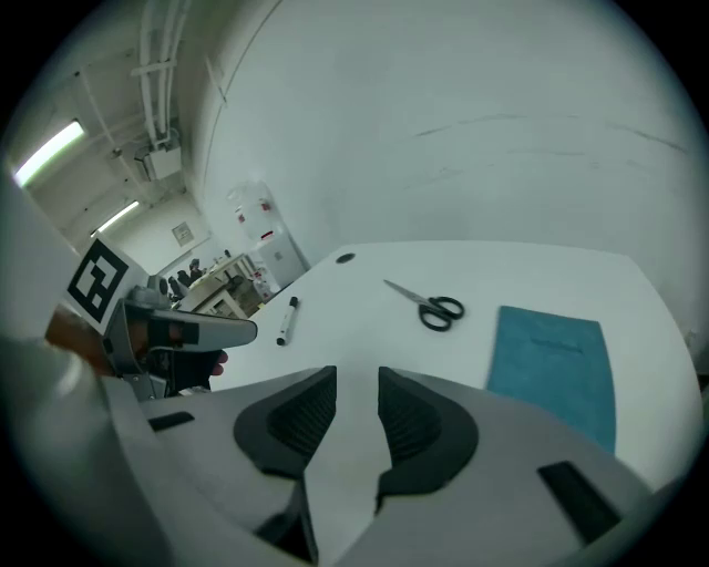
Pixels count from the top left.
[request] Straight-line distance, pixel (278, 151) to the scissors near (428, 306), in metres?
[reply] It comes to 1.147 metres.
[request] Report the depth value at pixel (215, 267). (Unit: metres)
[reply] Roughly 2.389 metres.
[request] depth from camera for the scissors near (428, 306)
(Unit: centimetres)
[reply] 24.0 centimetres from the camera.
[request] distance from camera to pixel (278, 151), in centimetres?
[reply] 79.5 centimetres or so.
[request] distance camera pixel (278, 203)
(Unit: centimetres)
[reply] 110.2 centimetres, roughly.
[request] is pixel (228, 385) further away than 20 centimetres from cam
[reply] Yes
